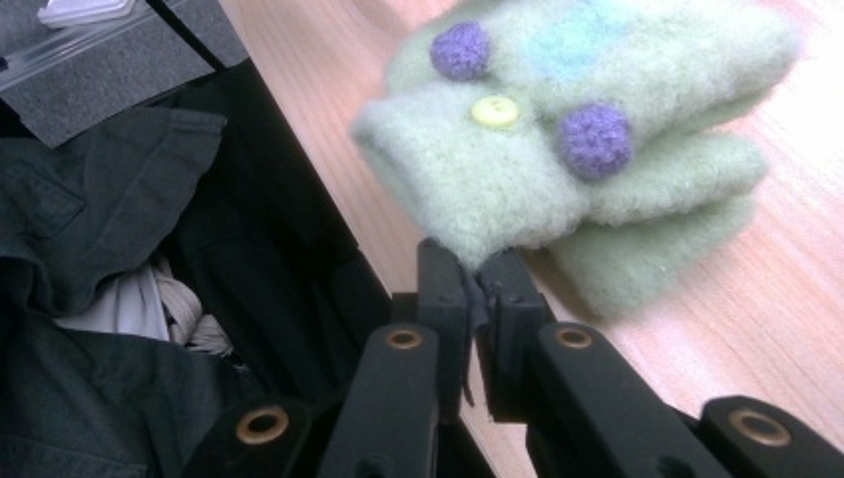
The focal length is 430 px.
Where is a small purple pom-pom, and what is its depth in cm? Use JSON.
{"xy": [460, 44], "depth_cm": 9.3}
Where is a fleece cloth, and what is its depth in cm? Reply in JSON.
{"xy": [622, 74], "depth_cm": 8.0}
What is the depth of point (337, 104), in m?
0.16
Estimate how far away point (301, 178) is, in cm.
26.5
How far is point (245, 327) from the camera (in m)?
0.22
